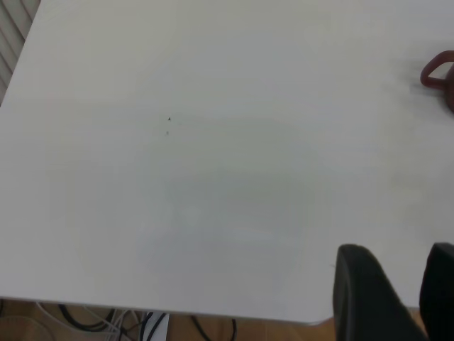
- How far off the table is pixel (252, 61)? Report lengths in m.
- It's 0.000 metres up.
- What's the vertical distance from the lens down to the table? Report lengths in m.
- The camera is at 0.470 metres.
